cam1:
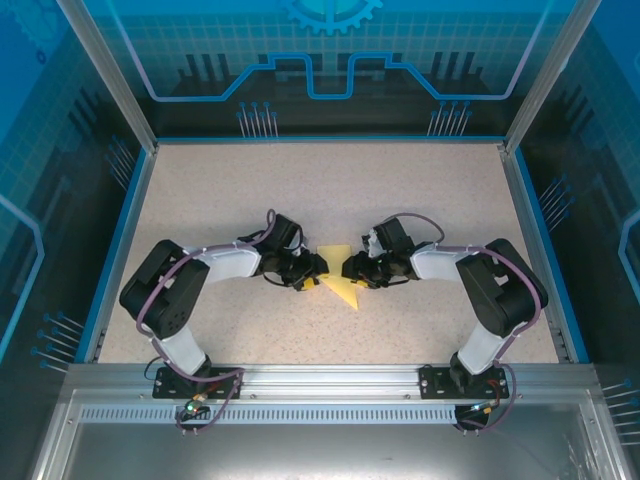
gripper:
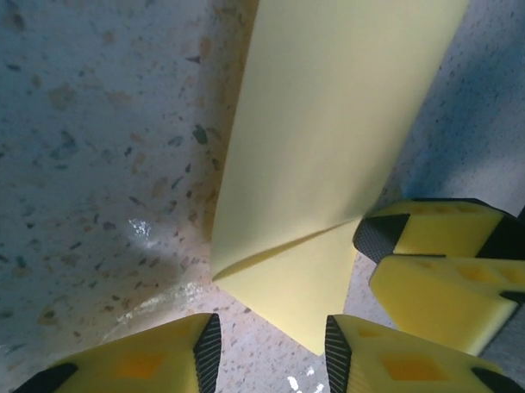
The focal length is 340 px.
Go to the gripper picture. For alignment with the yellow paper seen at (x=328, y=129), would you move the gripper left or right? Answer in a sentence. To reach the yellow paper seen at (x=328, y=129), the hand has to go right.
